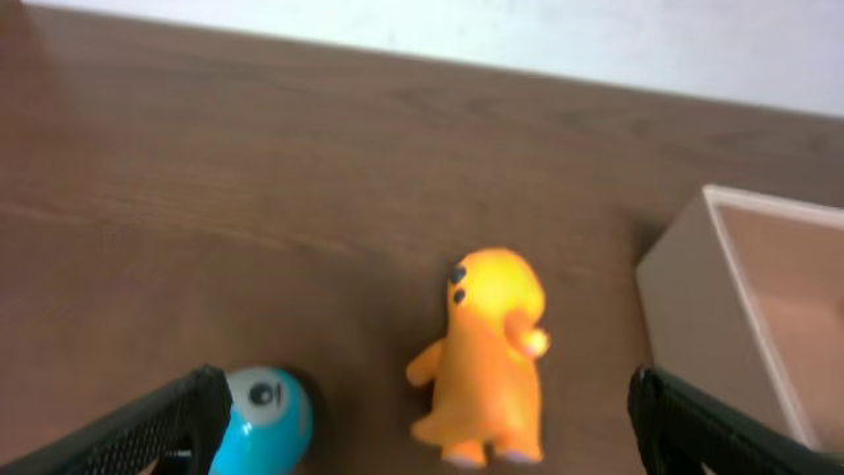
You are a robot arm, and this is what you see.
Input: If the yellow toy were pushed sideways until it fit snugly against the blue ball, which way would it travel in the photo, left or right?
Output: left
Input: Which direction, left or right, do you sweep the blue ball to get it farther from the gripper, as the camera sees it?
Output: left
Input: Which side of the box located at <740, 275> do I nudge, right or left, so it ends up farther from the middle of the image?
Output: left
